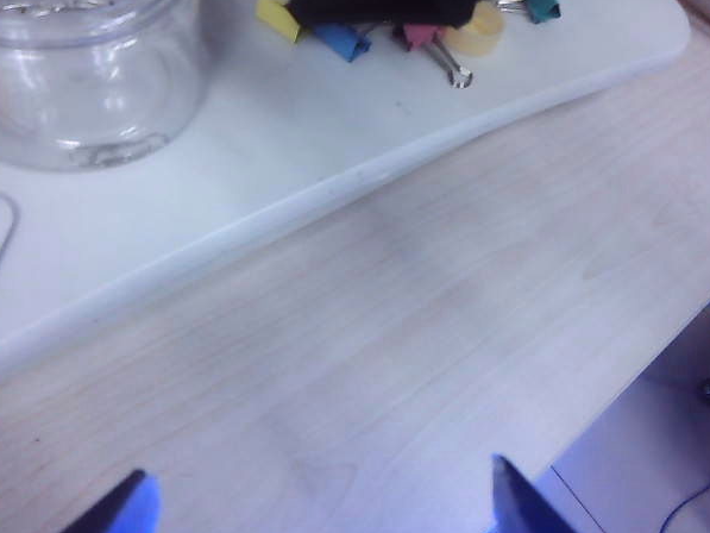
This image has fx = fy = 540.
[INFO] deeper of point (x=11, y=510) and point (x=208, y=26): point (x=208, y=26)
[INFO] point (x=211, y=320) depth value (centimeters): 25.4
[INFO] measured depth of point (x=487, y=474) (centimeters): 24.7
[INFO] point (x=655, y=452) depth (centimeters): 108.3
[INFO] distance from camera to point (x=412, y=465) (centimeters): 24.1
